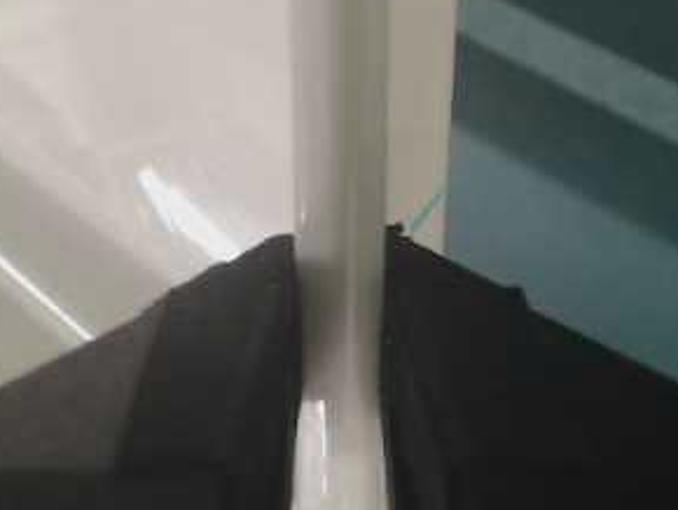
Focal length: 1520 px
Q: Need the closer of point (471, 232) and point (651, 22) to the camera.
a. point (651, 22) b. point (471, 232)
A: a. point (651, 22)
Q: i need the depth for point (459, 94)
a. 0.103 m b. 0.182 m c. 0.571 m d. 0.323 m
A: d. 0.323 m
Q: Depth of point (620, 242) from the viewer?
a. 0.305 m b. 0.154 m c. 0.078 m d. 0.604 m
A: a. 0.305 m
